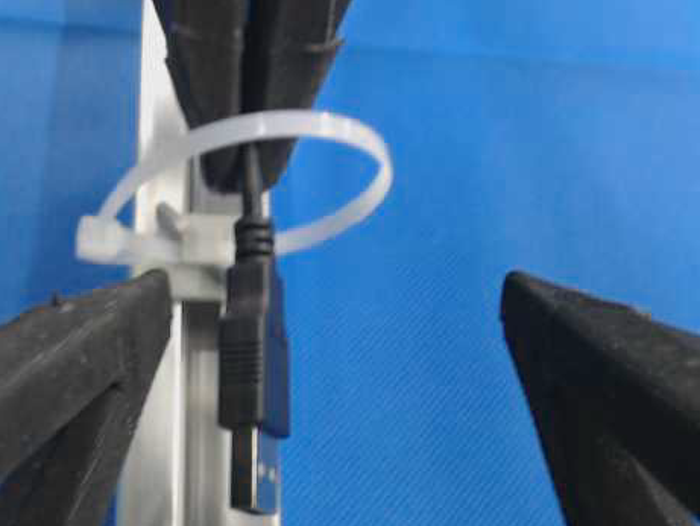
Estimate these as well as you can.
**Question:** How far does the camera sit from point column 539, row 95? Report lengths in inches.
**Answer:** 11.4 in.

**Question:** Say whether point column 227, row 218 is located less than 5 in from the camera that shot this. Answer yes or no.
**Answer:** No.

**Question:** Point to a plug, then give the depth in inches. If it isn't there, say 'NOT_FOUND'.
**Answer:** column 257, row 358, 5.4 in

